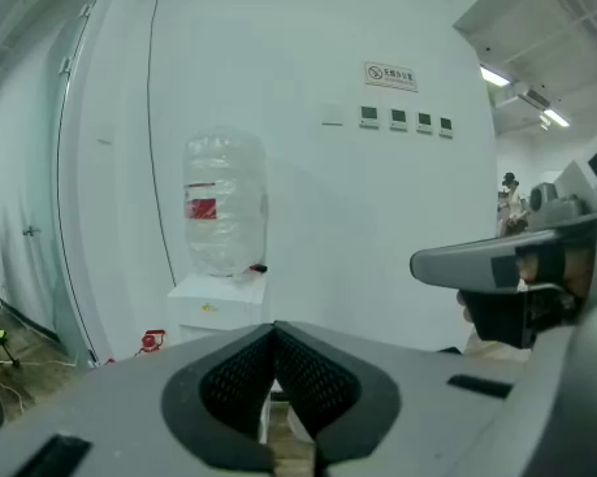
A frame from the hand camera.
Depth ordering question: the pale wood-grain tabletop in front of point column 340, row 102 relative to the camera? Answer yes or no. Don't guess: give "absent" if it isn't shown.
absent
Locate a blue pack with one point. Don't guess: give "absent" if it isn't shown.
absent
